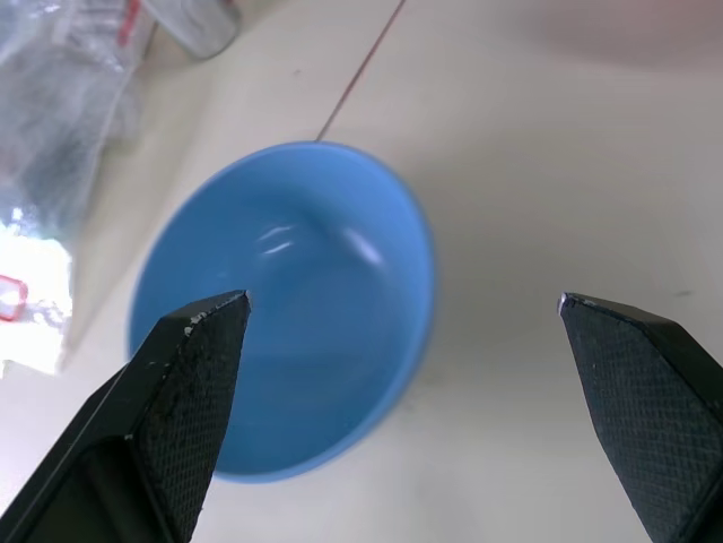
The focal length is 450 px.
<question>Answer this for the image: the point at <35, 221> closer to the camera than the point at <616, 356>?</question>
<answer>nope</answer>
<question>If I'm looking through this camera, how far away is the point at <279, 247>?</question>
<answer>8.5 inches</answer>
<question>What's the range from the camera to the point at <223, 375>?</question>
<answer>3.3 inches</answer>
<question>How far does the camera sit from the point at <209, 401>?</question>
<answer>3.0 inches</answer>
